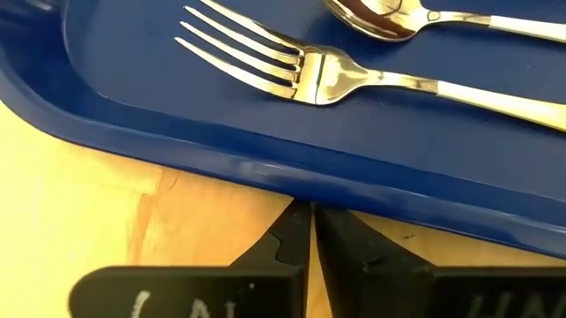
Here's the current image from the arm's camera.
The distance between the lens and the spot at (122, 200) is 11.6 cm.
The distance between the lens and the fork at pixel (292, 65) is 12.1 cm.
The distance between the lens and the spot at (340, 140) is 11.8 cm.
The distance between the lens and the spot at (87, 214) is 11.5 cm.
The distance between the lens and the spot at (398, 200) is 9.6 cm.
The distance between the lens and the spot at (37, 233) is 11.3 cm.
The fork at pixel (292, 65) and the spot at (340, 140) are 3.7 cm apart.
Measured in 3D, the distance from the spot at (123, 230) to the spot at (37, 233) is 3.4 cm.
